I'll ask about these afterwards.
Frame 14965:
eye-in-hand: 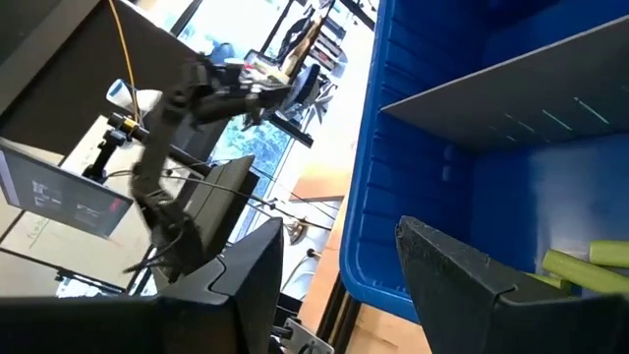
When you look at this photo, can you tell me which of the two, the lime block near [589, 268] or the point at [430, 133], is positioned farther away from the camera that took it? point at [430, 133]
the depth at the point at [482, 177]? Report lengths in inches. 17.7
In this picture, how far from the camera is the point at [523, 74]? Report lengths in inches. 10.5
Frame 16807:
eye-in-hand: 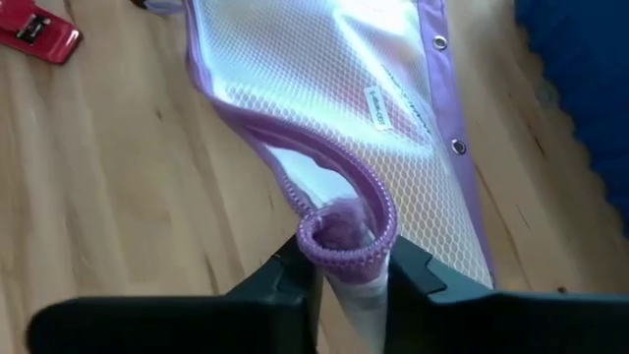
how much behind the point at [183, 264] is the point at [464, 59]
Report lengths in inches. 2.0
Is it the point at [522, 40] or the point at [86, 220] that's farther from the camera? point at [522, 40]
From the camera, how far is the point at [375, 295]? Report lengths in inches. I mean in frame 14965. 12.0
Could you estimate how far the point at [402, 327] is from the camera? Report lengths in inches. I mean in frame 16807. 2.7
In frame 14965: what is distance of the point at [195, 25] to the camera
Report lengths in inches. 132.6
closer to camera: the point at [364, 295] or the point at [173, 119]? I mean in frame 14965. point at [364, 295]
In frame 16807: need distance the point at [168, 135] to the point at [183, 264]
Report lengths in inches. 4.3
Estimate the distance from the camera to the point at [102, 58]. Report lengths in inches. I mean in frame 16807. 11.3
